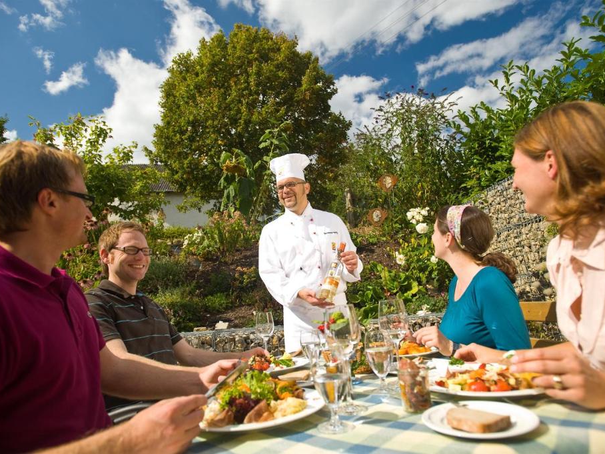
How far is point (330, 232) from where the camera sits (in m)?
4.37

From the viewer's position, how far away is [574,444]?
1.11m

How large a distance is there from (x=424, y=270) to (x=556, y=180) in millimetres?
6010

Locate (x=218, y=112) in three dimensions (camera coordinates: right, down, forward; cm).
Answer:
(-382, -525, 2027)

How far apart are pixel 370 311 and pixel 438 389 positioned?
4.50m

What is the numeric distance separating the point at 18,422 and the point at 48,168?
843mm

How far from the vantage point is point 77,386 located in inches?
61.2

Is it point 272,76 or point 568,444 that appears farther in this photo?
point 272,76

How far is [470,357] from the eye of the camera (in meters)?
2.28

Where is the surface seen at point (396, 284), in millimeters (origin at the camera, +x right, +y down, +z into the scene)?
(1520, 928, 7159)

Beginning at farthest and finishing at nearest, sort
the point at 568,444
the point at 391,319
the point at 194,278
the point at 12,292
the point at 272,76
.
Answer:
the point at 272,76, the point at 194,278, the point at 391,319, the point at 12,292, the point at 568,444

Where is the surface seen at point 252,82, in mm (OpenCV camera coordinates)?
(-2327, -6708, 20514)

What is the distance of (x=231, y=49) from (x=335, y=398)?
22.3m

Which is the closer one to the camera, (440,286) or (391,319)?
(391,319)

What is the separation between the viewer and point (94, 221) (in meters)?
6.66

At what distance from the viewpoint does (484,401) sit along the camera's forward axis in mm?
1541

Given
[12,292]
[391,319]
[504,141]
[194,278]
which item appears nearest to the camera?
[12,292]

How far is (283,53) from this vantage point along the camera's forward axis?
842 inches

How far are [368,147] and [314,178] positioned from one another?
12.0 metres

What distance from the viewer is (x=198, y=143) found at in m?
21.0

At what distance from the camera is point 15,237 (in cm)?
154

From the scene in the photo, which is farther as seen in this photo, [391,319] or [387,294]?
[387,294]

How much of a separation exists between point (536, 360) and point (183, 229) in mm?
22933
